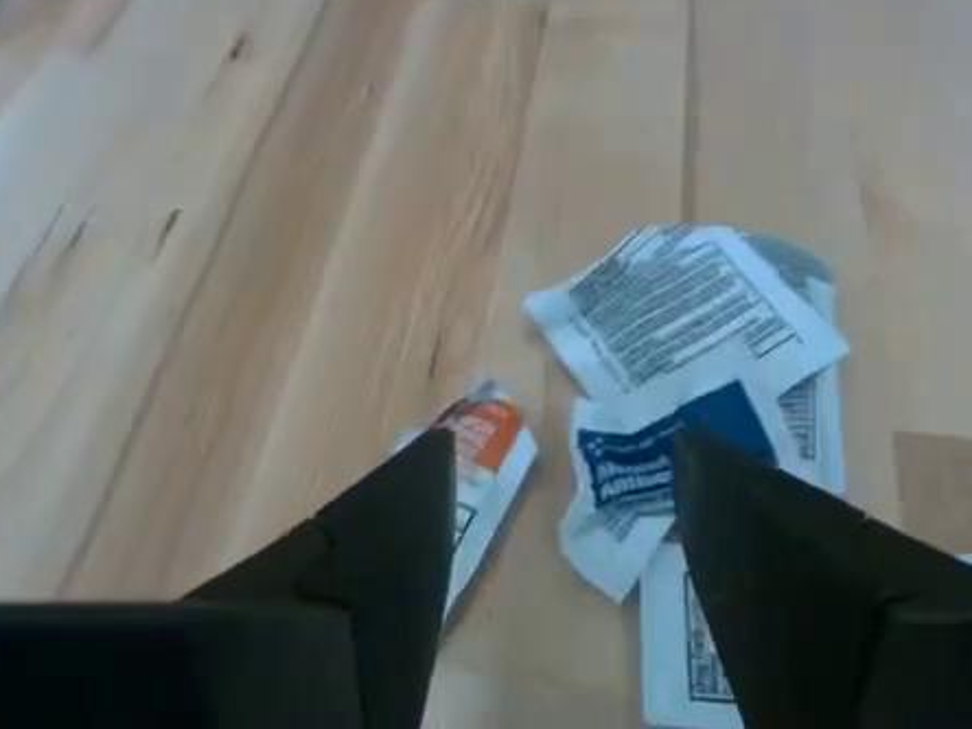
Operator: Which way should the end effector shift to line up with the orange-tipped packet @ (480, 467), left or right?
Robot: left
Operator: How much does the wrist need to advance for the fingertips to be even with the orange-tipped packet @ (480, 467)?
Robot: 3.2 cm
